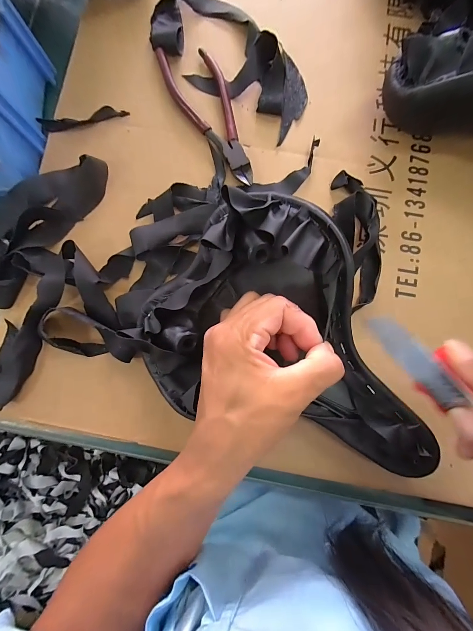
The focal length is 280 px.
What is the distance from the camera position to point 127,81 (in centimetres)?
29.5

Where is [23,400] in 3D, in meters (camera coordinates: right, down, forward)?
(-0.190, 0.075, 0.252)

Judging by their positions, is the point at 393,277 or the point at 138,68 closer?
the point at 393,277

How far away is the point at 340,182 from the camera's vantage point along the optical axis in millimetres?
268

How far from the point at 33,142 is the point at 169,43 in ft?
0.547

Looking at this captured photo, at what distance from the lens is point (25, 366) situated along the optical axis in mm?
247

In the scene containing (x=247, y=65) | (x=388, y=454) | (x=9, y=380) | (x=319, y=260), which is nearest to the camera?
(x=319, y=260)

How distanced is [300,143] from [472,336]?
0.259 m

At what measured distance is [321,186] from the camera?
0.279 metres

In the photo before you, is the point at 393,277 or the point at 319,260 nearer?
the point at 319,260

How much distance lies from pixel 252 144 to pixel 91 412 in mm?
295

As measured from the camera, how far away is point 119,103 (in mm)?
290

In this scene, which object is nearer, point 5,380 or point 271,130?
point 5,380

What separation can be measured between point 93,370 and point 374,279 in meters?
0.267

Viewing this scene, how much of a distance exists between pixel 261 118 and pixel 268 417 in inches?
11.42

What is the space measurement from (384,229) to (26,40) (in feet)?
1.264

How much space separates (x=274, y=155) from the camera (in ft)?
0.925

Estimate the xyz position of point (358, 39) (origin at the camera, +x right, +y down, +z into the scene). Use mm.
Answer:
(129, -293, 301)

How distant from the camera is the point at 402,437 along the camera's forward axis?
207mm

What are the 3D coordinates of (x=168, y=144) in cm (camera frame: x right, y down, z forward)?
(-6.9, -17.4, 28.8)

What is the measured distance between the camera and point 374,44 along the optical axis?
0.986ft

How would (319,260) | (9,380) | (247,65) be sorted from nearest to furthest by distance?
(319,260) → (9,380) → (247,65)

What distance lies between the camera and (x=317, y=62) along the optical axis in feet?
0.976
